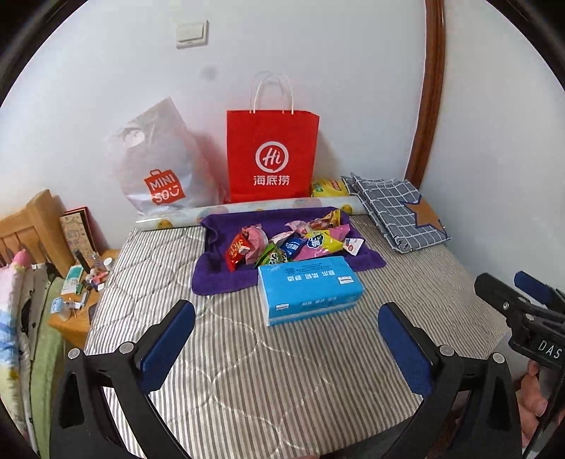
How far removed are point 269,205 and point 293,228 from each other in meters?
0.113

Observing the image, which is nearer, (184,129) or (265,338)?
(265,338)

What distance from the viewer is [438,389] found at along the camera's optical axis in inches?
1.78

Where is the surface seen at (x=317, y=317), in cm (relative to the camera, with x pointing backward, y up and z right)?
(-34.9, -12.9, 5.1)

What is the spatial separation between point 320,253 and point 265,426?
1.045 ft

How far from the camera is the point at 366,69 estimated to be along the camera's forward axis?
1.632 feet

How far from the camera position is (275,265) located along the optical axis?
1.162 feet

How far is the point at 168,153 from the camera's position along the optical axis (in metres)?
0.410

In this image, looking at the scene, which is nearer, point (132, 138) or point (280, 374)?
point (280, 374)

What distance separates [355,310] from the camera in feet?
1.182

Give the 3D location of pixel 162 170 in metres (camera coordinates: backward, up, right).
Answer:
(-0.436, 0.165, -0.294)

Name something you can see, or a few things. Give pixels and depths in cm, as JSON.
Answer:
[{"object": "folded grey checked cloth", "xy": [392, 208], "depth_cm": 60.8}, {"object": "translucent Miniso plastic bag", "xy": [159, 166], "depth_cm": 42.5}, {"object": "red paper bag", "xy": [272, 155], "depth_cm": 52.7}, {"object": "purple towel", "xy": [219, 279], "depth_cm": 35.8}, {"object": "yellow chip bag", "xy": [328, 187], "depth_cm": 66.7}, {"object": "patterned roll", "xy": [183, 217], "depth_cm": 50.1}]

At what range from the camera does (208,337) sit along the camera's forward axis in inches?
11.79

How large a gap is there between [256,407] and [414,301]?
0.350 meters

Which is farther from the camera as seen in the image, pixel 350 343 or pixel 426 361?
pixel 350 343

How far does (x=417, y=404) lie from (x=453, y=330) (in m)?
0.182

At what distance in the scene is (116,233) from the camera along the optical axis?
0.651 meters

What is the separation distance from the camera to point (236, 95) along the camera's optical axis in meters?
0.497
